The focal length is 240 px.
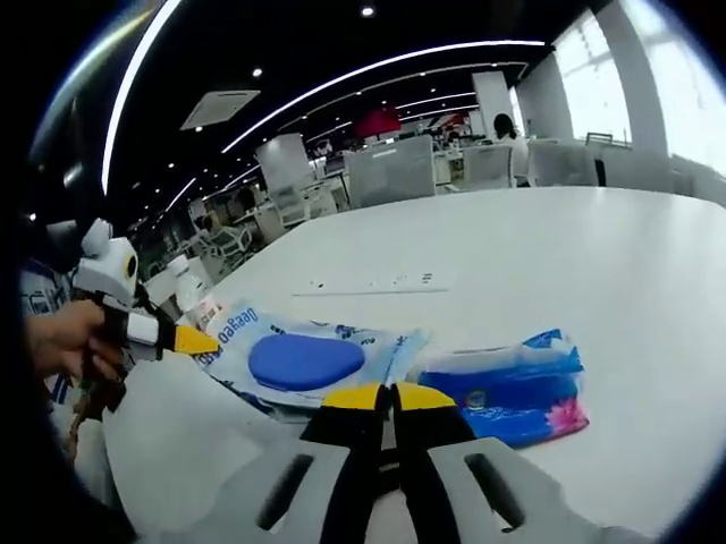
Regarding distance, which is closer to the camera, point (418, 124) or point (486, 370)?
point (486, 370)

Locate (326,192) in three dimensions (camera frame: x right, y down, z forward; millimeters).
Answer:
(-961, -1388, 3667)

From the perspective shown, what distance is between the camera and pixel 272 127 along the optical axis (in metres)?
4.357

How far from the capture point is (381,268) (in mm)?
456

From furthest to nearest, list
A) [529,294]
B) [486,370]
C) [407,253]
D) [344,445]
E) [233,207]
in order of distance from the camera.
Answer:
[233,207], [407,253], [529,294], [486,370], [344,445]

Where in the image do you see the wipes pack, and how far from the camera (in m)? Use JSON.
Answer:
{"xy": [304, 363], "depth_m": 0.172}

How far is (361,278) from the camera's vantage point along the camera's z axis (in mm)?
442

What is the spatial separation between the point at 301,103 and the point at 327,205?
276.1 centimetres

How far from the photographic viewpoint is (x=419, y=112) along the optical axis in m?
4.809

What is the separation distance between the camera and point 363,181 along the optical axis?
3.684ft

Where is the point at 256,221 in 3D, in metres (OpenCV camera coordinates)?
(-2.357, -1.023, 3.888)

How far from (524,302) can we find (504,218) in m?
0.330

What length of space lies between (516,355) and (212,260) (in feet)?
16.099

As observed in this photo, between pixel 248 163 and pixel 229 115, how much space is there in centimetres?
225.5

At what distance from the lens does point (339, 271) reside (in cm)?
49.5

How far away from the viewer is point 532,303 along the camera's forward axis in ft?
0.864

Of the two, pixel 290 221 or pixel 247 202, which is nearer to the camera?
pixel 290 221

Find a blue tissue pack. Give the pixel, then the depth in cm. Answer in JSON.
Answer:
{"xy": [511, 385], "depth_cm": 15.0}

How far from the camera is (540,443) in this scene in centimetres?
12.4
